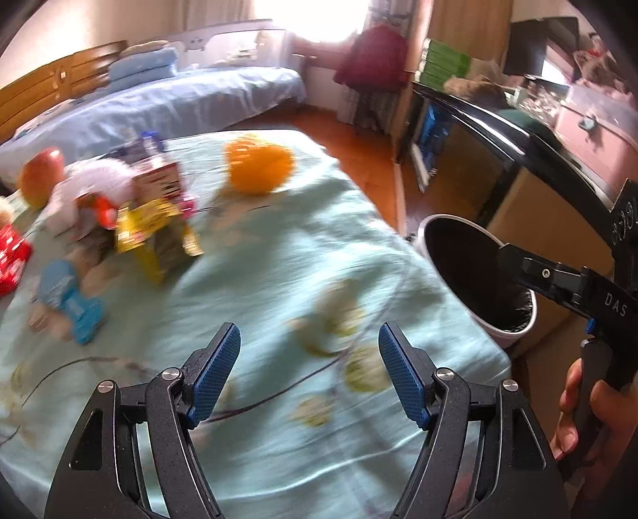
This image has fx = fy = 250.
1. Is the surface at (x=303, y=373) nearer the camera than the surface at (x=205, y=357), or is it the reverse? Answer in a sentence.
Looking at the surface at (x=303, y=373) and the surface at (x=205, y=357), the camera sits closer to the surface at (x=205, y=357).
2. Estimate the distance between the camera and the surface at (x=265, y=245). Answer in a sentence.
The range from the camera to the surface at (x=265, y=245) is 19.3 centimetres.
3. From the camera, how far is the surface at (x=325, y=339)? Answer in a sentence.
The camera depth at the surface at (x=325, y=339) is 14.5 centimetres.
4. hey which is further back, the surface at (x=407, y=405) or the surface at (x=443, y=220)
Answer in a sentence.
When the surface at (x=407, y=405) and the surface at (x=443, y=220) are compared by camera distance, the farther is the surface at (x=443, y=220).
